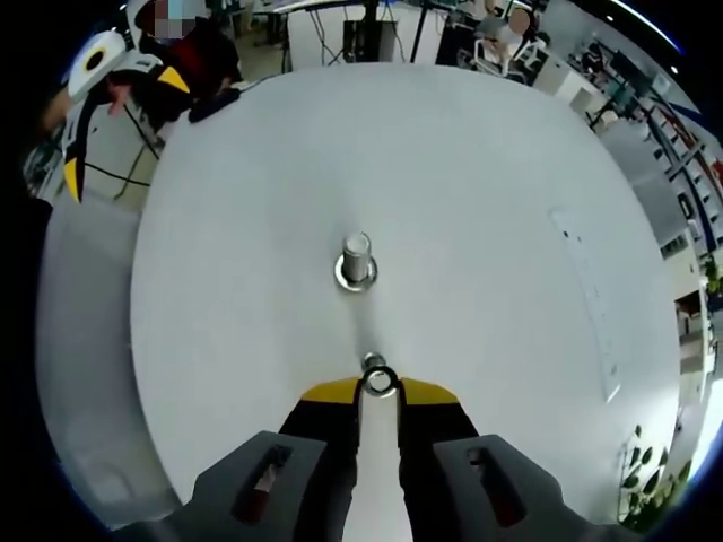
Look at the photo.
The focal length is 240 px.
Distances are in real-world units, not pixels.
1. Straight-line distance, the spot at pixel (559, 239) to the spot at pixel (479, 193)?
About 13.2 cm
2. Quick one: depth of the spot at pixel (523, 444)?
About 16.3 cm
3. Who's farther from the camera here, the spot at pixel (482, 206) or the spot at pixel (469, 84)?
The spot at pixel (469, 84)
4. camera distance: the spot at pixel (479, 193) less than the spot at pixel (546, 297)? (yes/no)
No
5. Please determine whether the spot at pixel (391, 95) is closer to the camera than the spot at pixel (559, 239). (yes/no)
No
